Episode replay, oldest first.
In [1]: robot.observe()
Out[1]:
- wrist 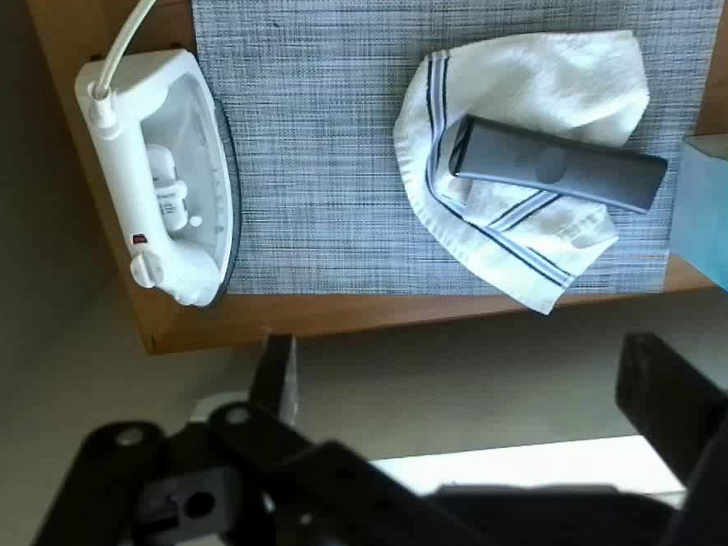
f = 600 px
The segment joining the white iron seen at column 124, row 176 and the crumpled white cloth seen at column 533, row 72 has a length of 0.34 m.
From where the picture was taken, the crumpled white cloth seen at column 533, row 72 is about 0.51 m away.
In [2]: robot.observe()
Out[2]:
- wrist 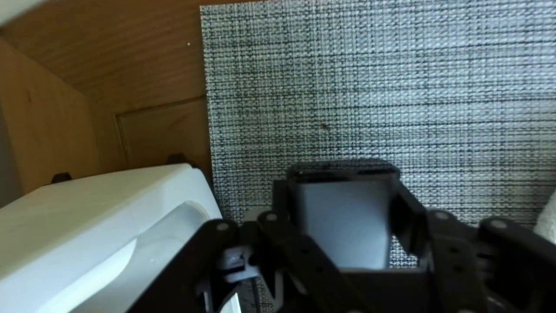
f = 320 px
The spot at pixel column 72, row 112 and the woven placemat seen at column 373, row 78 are 0.19 m apart.
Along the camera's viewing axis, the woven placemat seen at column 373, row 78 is 0.18 m out.
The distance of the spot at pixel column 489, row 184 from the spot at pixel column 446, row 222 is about 0.08 m.
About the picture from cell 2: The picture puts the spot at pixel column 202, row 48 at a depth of 0.19 m.
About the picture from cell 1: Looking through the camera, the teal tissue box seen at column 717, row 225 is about 0.53 m away.
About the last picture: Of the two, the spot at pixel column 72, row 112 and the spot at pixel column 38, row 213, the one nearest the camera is the spot at pixel column 38, row 213.
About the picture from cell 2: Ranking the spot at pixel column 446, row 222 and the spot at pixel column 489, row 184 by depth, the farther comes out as the spot at pixel column 489, row 184.
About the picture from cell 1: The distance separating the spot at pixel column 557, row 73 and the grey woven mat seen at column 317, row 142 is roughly 0.22 m.
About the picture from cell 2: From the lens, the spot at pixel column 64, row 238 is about 0.11 m away.
